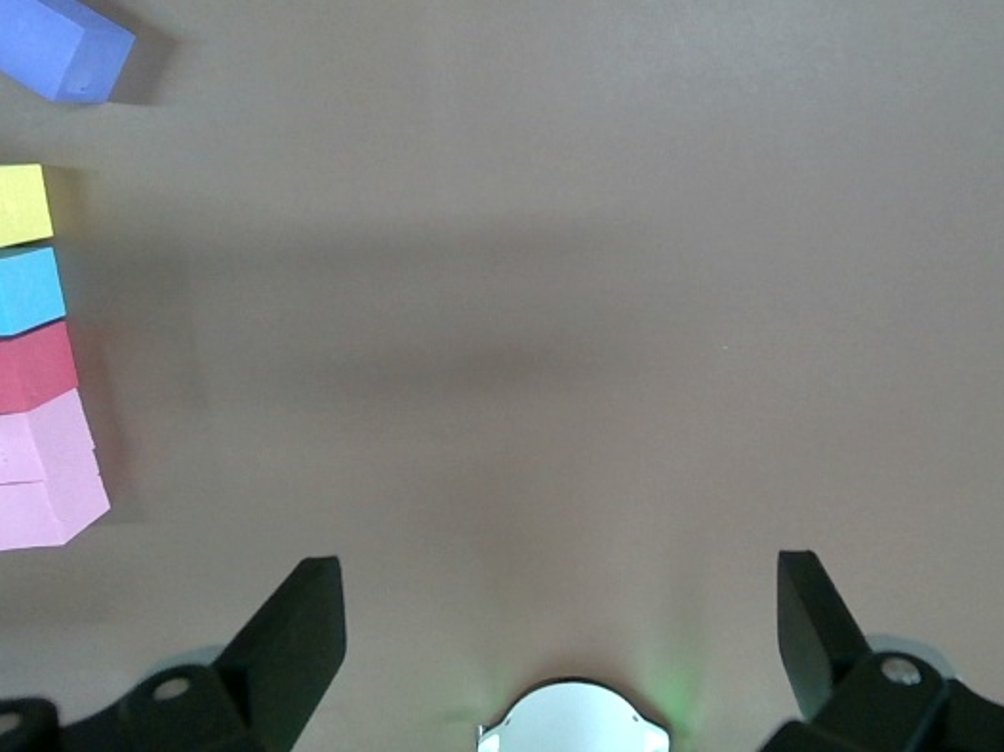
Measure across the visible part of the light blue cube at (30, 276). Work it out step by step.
Actual span ≈ 6.5 cm
Edge pixels: (30, 248), (30, 328)
Apparent span = 328 - 248 = 80 px
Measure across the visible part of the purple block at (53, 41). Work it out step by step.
Actual span ≈ 7.2 cm
Edge pixels: (31, 88), (74, 1)
Apparent span = √((74 - 31)² + (88 - 1)²) = 97 px
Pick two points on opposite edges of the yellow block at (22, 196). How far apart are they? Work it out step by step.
Actual span ≈ 5.9 cm
Edge pixels: (21, 167), (25, 243)
Apparent span = √((25 - 21)² + (243 - 167)²) = 76 px
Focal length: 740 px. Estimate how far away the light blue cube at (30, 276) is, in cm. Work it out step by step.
Distance from the camera = focal length × actual span / apparent span = 740 × 6.5 / 80 = 60.1 cm
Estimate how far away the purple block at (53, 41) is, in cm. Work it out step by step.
Distance from the camera = focal length × actual span / apparent span = 740 × 7.2 / 97 = 54.9 cm
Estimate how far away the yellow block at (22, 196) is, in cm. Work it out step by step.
Distance from the camera = focal length × actual span / apparent span = 740 × 5.9 / 76 = 57.4 cm
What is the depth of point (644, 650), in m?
0.71
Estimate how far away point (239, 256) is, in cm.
61.9
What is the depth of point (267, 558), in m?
0.69
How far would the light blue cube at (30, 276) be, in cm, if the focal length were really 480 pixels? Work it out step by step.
Distance from the camera = focal length × actual span / apparent span = 480 × 6.5 / 80 = 39.0 cm
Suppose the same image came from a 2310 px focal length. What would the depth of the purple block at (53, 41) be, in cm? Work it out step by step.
Distance from the camera = focal length × actual span / apparent span = 2310 × 7.2 / 97 = 171.5 cm
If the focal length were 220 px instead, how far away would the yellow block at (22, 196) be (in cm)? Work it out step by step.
Distance from the camera = focal length × actual span / apparent span = 220 × 5.9 / 76 = 17.1 cm
